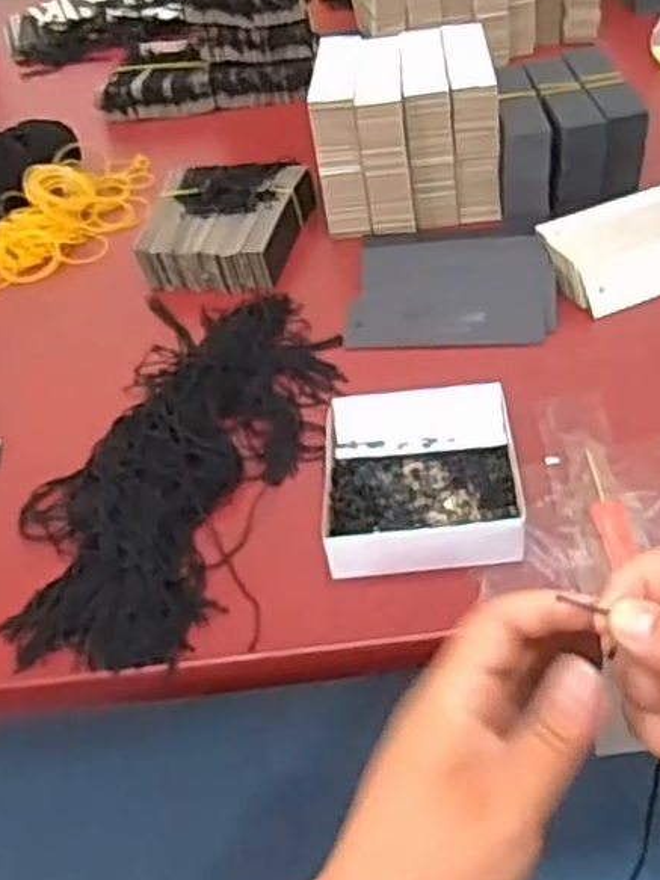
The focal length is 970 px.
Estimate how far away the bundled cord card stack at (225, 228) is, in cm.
72.9
